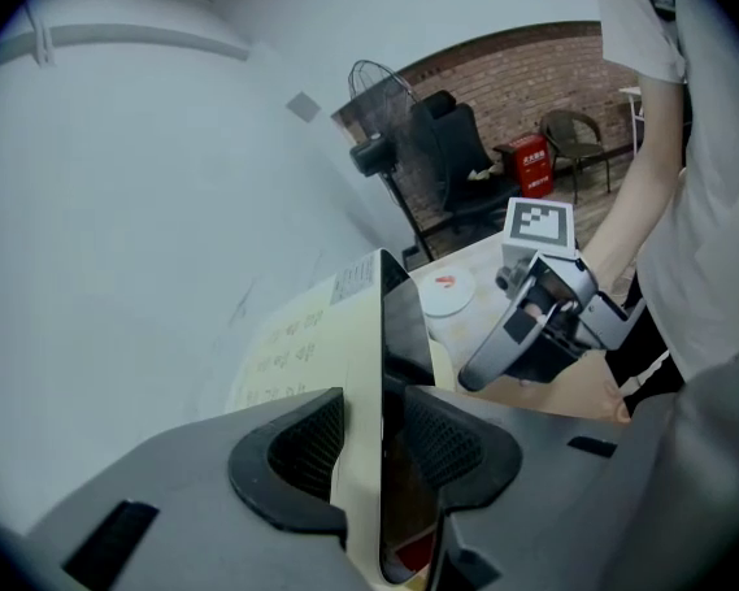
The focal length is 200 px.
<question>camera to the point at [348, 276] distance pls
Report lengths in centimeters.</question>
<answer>The point at [348, 276] sits about 14.6 cm away.</answer>
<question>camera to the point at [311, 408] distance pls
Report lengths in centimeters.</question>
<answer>The point at [311, 408] sits about 7.7 cm away.</answer>
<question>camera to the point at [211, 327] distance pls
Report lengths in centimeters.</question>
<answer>The point at [211, 327] sits about 30.8 cm away.</answer>
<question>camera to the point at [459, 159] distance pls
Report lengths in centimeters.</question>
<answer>The point at [459, 159] sits about 108.5 cm away.</answer>
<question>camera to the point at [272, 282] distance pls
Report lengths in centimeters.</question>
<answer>The point at [272, 282] sits about 47.7 cm away.</answer>
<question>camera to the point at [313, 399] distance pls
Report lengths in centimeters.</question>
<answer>The point at [313, 399] sits about 8.6 cm away.</answer>
